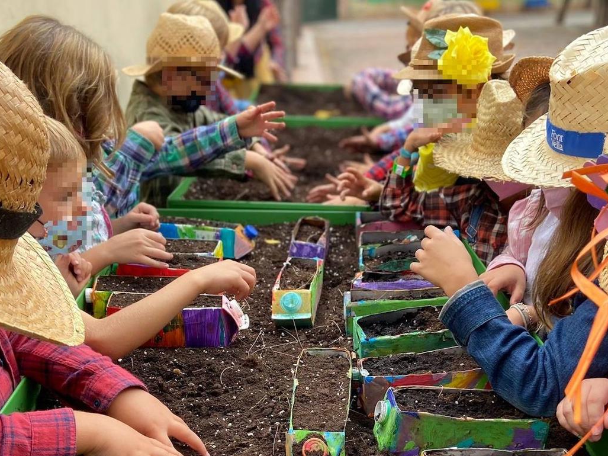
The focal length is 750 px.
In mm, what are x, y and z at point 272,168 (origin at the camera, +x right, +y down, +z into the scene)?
(-147, -279, 3501)

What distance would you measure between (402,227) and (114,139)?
42.9 inches

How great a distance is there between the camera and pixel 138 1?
4.78 meters

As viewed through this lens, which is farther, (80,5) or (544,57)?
(80,5)

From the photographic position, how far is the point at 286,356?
203cm

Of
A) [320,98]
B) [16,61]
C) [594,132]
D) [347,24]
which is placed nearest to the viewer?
[594,132]

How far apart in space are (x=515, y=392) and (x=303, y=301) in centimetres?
78

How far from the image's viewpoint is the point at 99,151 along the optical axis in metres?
2.32

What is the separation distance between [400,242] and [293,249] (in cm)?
37

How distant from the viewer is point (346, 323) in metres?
2.15

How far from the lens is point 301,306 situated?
2.17 metres

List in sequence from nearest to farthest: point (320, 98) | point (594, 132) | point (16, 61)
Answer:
point (594, 132) → point (16, 61) → point (320, 98)

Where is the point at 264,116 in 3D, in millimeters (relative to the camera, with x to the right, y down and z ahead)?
(-151, -428, 2885)

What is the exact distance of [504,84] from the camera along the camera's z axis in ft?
7.61

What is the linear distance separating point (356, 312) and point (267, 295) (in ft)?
1.39

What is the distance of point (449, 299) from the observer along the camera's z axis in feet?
5.41

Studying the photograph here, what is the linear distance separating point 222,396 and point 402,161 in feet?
4.44

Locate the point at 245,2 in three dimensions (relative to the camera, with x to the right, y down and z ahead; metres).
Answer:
(-0.51, -1.96, 6.50)

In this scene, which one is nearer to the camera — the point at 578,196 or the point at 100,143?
the point at 578,196

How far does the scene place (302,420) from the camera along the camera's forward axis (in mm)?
1618

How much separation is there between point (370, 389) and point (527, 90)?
44.6 inches

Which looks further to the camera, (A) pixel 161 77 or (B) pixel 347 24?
(B) pixel 347 24

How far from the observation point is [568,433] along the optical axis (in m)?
1.61
